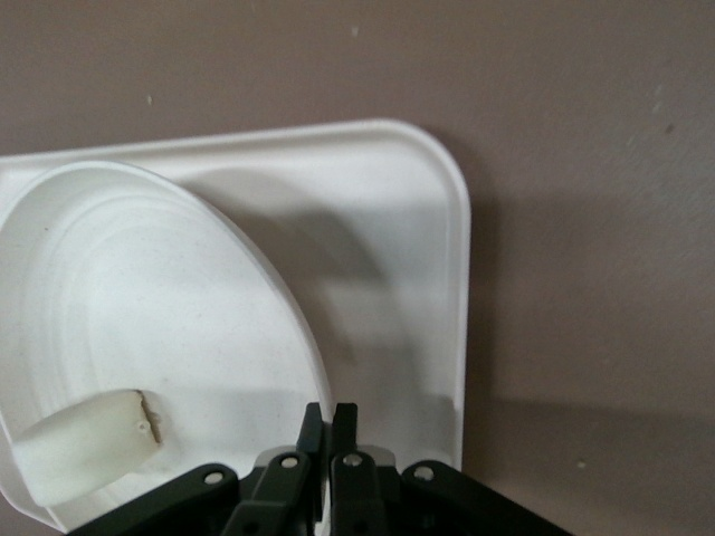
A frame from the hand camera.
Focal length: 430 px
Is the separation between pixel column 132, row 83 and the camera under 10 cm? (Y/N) N
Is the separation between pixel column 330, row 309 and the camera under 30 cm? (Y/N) Y
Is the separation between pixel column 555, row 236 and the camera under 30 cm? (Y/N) Y
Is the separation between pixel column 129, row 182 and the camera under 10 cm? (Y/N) N
